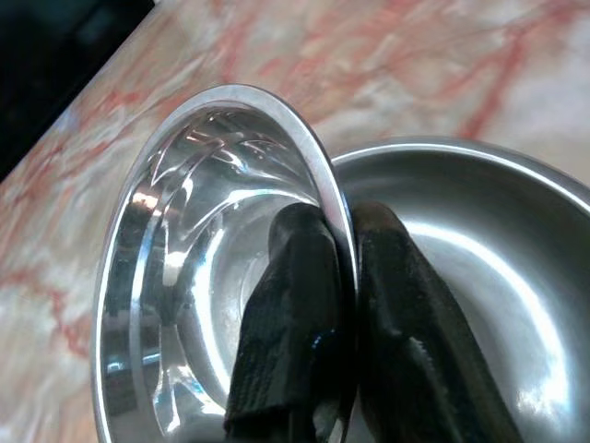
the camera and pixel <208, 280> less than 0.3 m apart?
yes
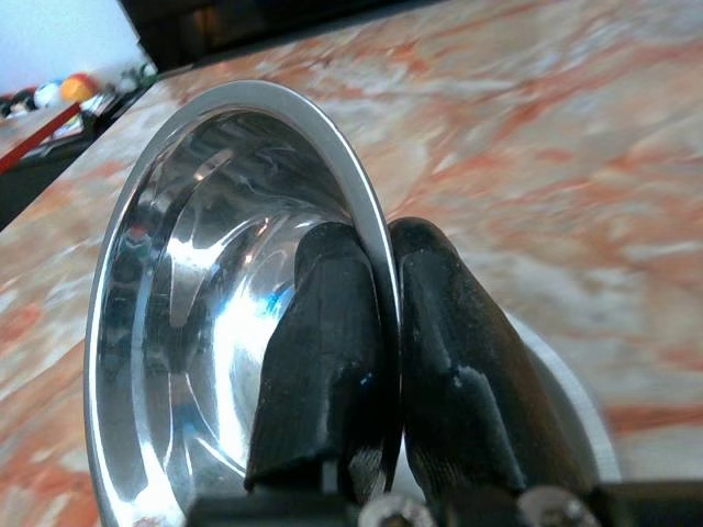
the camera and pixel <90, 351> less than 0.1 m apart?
no
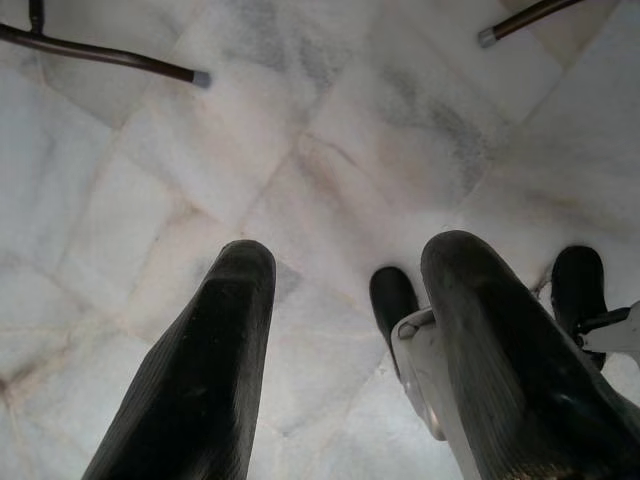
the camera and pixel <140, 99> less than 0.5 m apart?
no
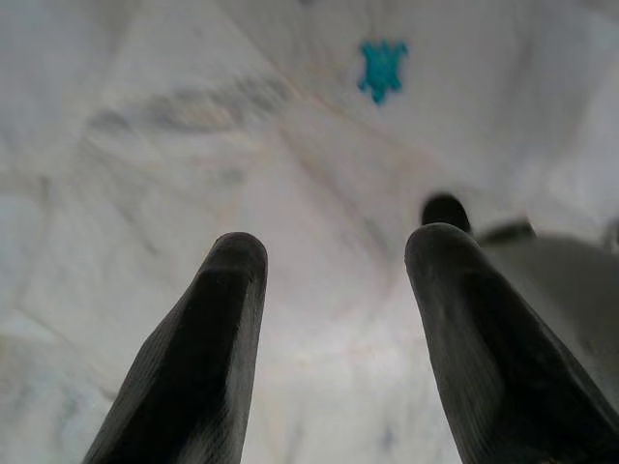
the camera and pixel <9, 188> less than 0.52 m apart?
no
